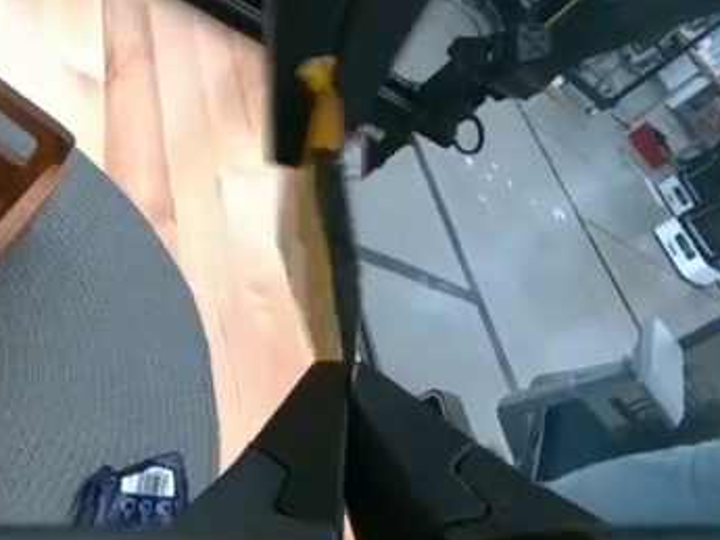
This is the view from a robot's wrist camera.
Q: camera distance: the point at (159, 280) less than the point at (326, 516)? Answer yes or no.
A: No
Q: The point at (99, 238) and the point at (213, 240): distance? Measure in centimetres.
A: ~9.1 cm
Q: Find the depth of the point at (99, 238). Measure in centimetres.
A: ~37.7 cm
